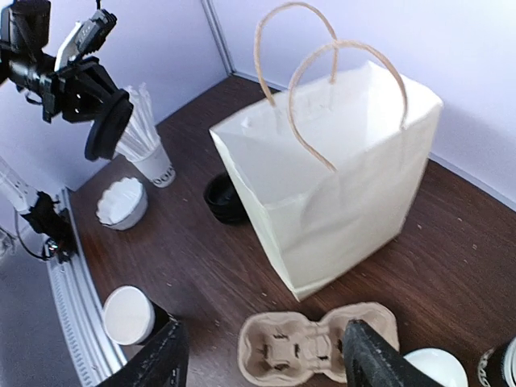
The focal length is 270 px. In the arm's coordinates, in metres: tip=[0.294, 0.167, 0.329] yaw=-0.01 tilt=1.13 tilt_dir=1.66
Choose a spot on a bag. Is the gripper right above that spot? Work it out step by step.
Bag: at (326, 205)
Where the gripper would land: (311, 369)
Gap right in the image ≈ 0.037 m
Gap up in the image ≈ 0.121 m
Image right, in the arm's axes = (cos(yaw), sin(yaw)) = (cos(-0.01), sin(-0.01)) = (1.000, -0.010)
Image up, in the arm's axes = (-sin(yaw), cos(yaw)) = (0.010, 1.000)
Move = gap right × image right + gap up × image up = 0.037 × (1.000, -0.010) + 0.121 × (0.010, 1.000) = (0.038, 0.121) m
Goal = tip + move = (0.294, 0.167) + (0.038, 0.121) = (0.332, 0.288) m
Distance to move = √(0.038² + 0.121²) = 0.127 m
Lined up (within 0.02 m)? 0.127 ≥ 0.02, so no
